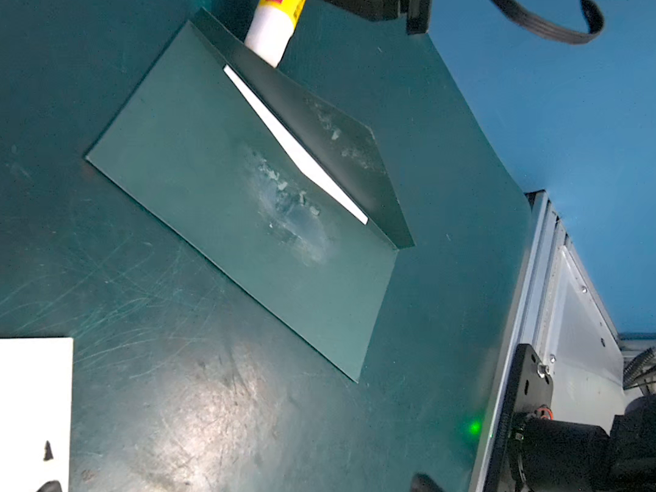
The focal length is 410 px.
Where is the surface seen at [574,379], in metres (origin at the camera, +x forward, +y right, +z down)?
(0.575, 0.286, 0.151)

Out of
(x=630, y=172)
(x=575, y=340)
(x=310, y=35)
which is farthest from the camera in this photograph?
(x=575, y=340)

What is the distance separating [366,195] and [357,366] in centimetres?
11.3

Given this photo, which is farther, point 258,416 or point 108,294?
point 258,416

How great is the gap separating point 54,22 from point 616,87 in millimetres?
483

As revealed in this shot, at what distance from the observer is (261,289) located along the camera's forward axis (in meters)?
0.244

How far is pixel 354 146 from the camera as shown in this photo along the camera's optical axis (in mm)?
268

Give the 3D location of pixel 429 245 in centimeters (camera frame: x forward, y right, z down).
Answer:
(38.8, 8.3, 0.0)

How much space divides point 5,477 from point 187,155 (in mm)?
163

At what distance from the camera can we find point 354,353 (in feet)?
0.973

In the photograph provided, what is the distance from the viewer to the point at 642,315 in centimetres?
68.2

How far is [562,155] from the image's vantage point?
1.710 feet

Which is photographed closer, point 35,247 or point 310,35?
point 35,247

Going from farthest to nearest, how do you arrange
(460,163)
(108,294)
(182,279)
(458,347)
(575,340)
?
(575,340), (460,163), (458,347), (182,279), (108,294)

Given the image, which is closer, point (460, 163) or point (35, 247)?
point (35, 247)

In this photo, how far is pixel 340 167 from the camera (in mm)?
294

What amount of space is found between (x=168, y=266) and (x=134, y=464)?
0.090 meters

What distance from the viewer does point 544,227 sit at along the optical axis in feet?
1.862

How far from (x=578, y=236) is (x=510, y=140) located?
6.66 inches

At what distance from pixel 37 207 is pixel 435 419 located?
32.3 cm

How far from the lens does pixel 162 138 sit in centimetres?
20.9

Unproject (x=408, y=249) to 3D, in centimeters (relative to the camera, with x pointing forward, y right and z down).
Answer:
(36.4, 6.1, 0.4)

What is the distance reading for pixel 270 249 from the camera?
0.835ft
